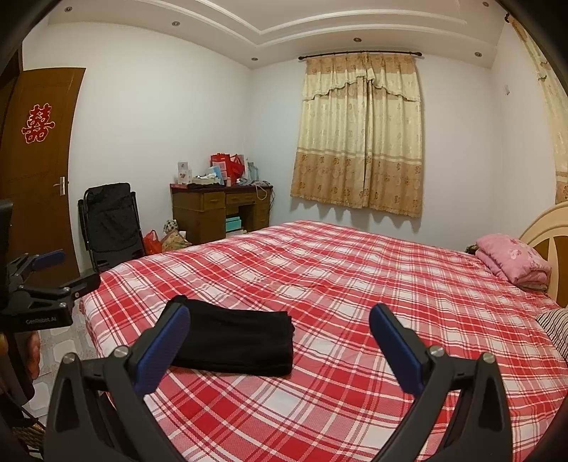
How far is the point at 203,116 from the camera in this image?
7.522 ft

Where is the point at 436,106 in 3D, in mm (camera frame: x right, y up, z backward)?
(1710, 1455, -1496)

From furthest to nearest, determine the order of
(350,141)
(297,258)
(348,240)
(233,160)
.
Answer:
(233,160)
(350,141)
(348,240)
(297,258)

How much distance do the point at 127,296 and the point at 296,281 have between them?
51.5 centimetres

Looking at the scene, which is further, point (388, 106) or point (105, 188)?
point (388, 106)

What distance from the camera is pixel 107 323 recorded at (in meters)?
0.36

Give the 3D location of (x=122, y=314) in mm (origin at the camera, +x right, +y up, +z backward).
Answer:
(-371, -173, -404)

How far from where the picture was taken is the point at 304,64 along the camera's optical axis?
220.9 cm

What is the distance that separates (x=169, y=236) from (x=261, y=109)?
217.1 cm

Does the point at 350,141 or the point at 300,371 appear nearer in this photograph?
the point at 300,371

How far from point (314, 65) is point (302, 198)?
182.5cm

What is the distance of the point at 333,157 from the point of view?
2.28 metres

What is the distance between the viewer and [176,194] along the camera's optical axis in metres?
2.16

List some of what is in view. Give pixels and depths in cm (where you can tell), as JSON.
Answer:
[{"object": "pants", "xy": [234, 341], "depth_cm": 37.9}, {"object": "brown door", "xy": [39, 167]}, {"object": "cream headboard", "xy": [543, 227]}]

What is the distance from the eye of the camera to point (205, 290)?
0.58 meters

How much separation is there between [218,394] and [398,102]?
2.64 metres

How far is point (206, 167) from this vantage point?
2523mm

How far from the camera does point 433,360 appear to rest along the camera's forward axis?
6.1 cm
